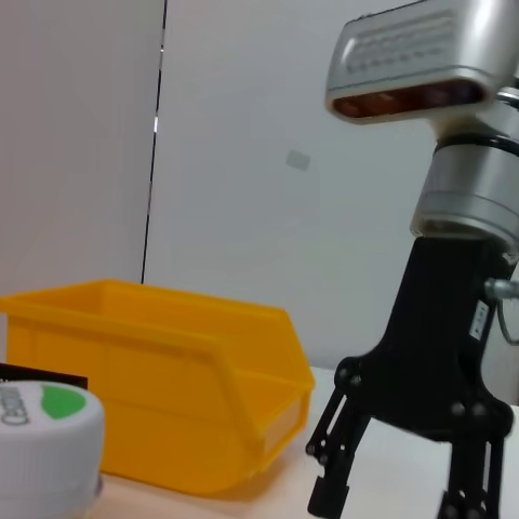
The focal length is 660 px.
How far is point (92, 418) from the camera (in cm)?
13.6
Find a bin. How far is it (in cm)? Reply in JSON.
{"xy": [201, 378], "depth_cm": 45.4}
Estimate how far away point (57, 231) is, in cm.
71.3
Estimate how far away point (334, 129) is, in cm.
84.5
